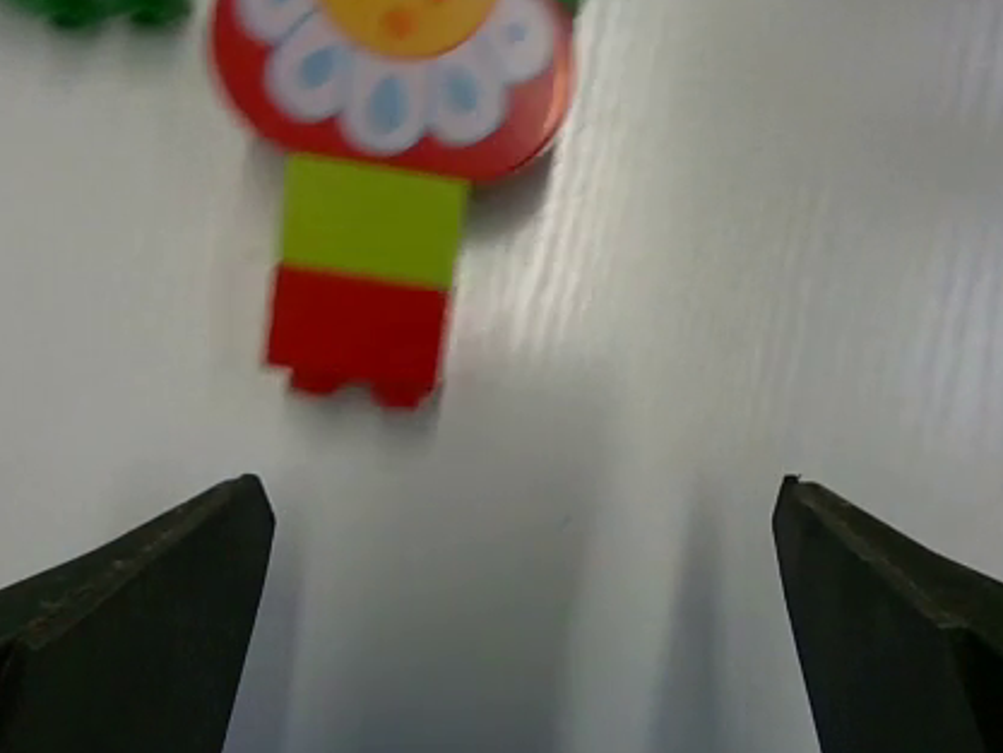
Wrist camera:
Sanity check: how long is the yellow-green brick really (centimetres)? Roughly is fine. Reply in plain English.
Looks like 3 cm.
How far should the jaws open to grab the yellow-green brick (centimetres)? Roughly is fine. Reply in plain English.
Probably around 2 cm.
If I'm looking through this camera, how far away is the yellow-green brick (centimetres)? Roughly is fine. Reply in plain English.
Around 17 cm.
